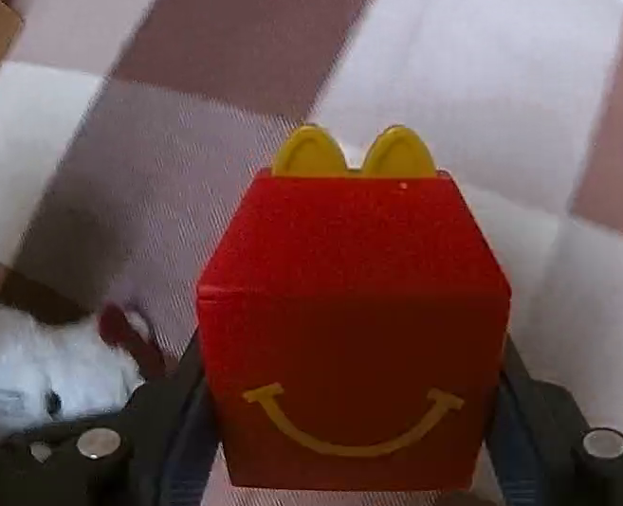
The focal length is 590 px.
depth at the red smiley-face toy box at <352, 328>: 9.1 centimetres
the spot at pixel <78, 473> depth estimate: 7.4 centimetres
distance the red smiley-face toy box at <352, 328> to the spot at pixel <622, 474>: 4.7 centimetres
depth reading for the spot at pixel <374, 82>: 22.8 centimetres
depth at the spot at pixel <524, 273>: 19.5 centimetres
